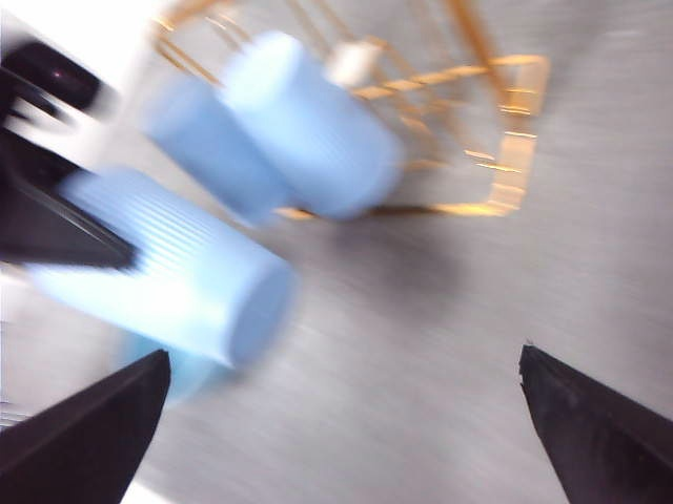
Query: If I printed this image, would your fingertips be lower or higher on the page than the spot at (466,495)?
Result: Higher
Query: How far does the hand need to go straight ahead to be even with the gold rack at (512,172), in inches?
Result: Approx. 8.3 inches
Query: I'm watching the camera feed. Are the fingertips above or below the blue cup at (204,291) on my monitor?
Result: Below
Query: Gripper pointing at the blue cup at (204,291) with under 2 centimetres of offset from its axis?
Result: No
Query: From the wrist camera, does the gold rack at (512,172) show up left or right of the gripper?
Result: Right
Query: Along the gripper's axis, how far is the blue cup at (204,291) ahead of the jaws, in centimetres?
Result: Approx. 6.7 centimetres
